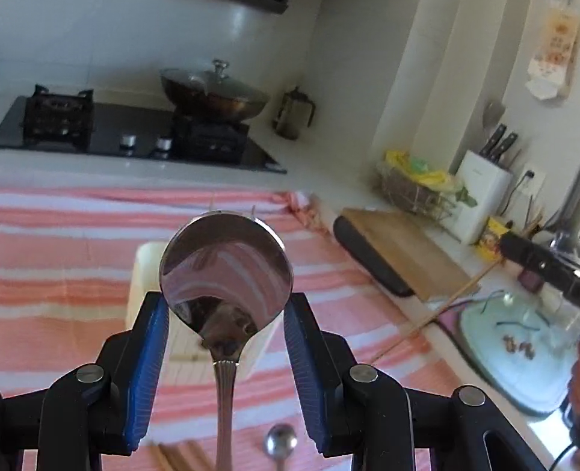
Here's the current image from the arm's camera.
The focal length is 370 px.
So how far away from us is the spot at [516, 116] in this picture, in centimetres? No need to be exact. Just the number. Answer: 98
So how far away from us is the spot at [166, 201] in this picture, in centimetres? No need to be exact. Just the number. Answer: 71
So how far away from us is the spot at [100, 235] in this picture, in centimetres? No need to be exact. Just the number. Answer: 57
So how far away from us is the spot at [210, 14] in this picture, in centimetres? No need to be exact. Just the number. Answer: 107
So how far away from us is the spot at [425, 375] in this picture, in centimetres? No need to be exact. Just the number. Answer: 57
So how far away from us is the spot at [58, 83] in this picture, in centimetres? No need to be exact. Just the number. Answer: 94
